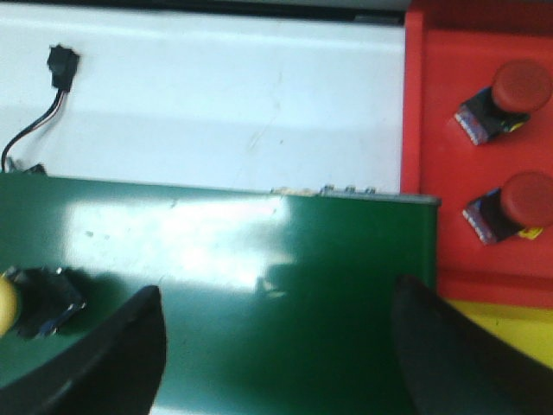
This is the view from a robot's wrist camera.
Measured along its longest side, the small black connector near (62, 60) is about 3.4 cm.
Out of the red-capped button near (523, 84) and the small black connector near (62, 60), the one further from the camera is the small black connector.
